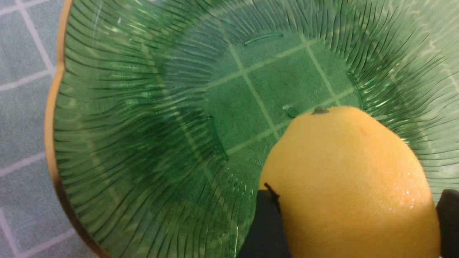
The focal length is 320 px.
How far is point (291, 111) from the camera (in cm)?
20.4
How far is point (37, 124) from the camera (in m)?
0.166
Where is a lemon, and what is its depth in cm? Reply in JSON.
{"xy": [351, 179], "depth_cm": 10.1}
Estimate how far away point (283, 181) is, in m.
0.112
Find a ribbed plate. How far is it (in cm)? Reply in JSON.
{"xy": [143, 125], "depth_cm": 16.7}
